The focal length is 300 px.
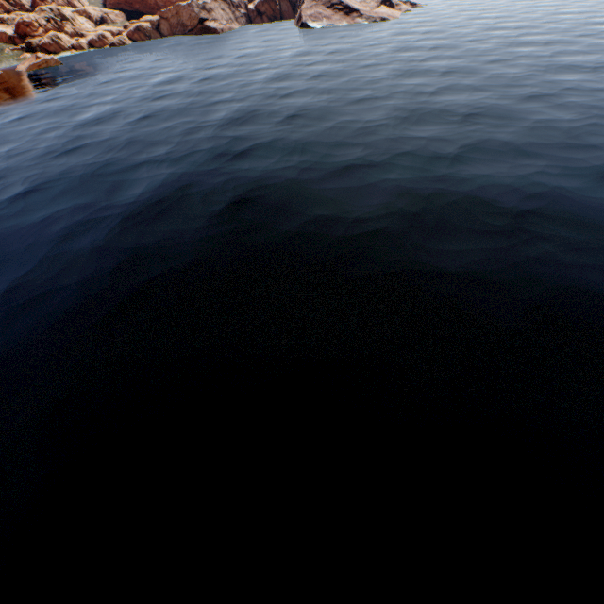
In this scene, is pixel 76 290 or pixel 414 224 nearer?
pixel 76 290

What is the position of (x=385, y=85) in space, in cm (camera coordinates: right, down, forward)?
(1201, -3115, 4344)

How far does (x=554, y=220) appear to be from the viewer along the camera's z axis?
19.5m

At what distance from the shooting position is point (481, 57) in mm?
51906

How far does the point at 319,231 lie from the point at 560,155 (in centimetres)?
2273

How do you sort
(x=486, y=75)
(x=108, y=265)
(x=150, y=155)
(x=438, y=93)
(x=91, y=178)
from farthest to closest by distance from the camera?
1. (x=486, y=75)
2. (x=438, y=93)
3. (x=150, y=155)
4. (x=91, y=178)
5. (x=108, y=265)

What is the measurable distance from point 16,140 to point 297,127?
3467cm

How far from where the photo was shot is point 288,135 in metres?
32.5

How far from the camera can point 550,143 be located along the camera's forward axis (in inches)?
1069

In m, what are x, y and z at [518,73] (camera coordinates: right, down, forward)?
(31.24, -33.01, 43.56)

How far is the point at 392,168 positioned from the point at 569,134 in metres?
18.0

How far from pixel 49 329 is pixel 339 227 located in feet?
57.6

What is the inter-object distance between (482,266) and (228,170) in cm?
2219

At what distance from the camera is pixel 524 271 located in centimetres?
1655

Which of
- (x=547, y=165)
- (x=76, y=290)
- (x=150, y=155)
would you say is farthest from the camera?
(x=150, y=155)

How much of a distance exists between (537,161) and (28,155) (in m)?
50.4

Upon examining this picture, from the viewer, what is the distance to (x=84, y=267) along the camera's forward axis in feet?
62.7

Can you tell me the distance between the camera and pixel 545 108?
33.4 m

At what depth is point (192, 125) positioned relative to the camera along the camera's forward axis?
121 feet

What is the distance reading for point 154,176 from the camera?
90.8 feet

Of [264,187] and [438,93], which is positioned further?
[438,93]

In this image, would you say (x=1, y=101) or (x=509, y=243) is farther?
(x=1, y=101)

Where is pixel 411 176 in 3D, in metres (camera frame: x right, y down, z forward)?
(8.85, -10.15, 24.52)
